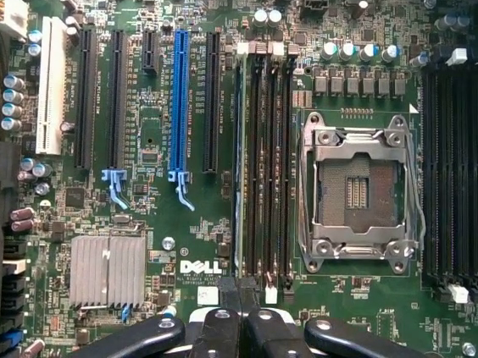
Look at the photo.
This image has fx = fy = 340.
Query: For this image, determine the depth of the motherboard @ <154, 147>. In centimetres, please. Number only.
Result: 21.9
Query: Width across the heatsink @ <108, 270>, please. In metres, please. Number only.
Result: 0.045
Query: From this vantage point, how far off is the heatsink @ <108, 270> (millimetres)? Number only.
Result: 208
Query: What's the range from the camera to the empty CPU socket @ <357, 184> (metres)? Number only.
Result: 0.217
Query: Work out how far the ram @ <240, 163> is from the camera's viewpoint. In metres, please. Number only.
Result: 0.205
